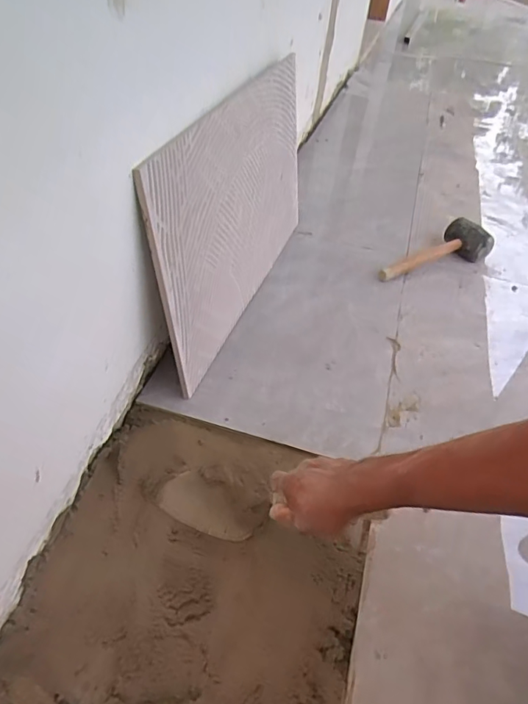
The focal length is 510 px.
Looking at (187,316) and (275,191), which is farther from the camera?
(275,191)

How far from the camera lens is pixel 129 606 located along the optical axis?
547 mm

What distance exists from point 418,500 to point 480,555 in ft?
0.810

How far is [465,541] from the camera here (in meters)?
0.625

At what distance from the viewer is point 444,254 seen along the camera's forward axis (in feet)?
3.771

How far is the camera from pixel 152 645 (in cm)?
52.3

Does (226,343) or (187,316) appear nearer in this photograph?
(187,316)

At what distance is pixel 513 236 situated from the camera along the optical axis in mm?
1286

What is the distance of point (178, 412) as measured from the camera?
0.739 meters

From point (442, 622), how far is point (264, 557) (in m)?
0.209

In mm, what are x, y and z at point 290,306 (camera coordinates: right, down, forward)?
(52, -89, 978)

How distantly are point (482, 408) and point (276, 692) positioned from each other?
1.756ft

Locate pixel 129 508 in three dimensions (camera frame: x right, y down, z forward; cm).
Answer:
(-16.8, 19.5, 62.7)

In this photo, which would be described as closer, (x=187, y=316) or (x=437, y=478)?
(x=437, y=478)

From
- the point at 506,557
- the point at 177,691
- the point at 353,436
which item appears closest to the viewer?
the point at 177,691

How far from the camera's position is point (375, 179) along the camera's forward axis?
1.522 m

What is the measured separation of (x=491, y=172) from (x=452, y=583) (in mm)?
1427

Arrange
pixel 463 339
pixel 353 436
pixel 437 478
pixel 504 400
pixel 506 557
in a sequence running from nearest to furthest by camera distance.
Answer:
pixel 437 478, pixel 506 557, pixel 353 436, pixel 504 400, pixel 463 339

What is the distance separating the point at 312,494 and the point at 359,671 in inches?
7.53

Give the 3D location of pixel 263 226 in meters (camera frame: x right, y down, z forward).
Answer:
(-0.001, -0.245, 0.989)

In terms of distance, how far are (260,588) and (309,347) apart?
1.379 ft

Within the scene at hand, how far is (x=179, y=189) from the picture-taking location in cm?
62.2

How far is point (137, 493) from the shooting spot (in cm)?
64.4
